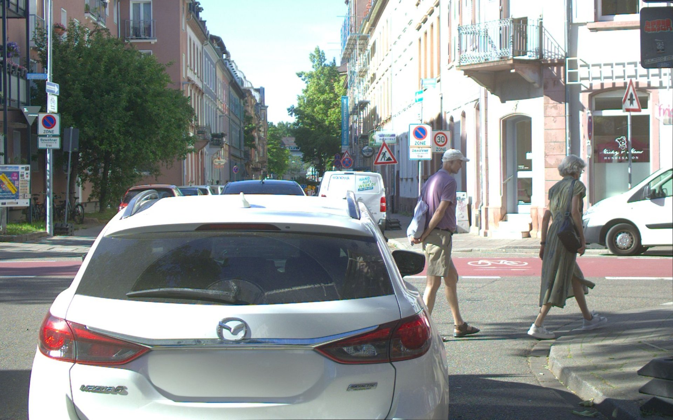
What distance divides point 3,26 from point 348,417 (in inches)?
1470

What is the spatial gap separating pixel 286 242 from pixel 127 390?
0.90 metres

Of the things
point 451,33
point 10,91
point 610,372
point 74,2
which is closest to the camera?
point 610,372

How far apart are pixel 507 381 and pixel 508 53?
21.4 m

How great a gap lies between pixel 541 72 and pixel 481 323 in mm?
16701

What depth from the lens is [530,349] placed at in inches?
431

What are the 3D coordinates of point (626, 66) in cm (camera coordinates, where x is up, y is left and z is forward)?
(322, -681, 2795)

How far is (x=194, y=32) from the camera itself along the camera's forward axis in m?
69.8

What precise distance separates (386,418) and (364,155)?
228ft

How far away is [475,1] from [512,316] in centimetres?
2170

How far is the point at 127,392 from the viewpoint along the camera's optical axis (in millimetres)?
4524

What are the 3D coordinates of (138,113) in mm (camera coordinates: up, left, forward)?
(3167, 6798, 41633)

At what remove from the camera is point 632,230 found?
22.9 meters

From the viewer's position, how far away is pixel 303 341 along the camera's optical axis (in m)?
4.55

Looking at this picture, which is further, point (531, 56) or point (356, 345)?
point (531, 56)

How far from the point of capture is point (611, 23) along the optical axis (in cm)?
2802

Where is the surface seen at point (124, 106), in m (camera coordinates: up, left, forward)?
(3.39, 7.20, 41.32)

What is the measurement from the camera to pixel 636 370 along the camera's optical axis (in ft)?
29.9

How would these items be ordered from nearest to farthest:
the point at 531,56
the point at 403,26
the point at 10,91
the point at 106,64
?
1. the point at 531,56
2. the point at 10,91
3. the point at 106,64
4. the point at 403,26

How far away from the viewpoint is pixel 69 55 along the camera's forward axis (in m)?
41.1

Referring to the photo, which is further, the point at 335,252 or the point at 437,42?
the point at 437,42

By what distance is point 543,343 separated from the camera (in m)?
11.2

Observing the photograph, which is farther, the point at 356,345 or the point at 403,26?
the point at 403,26
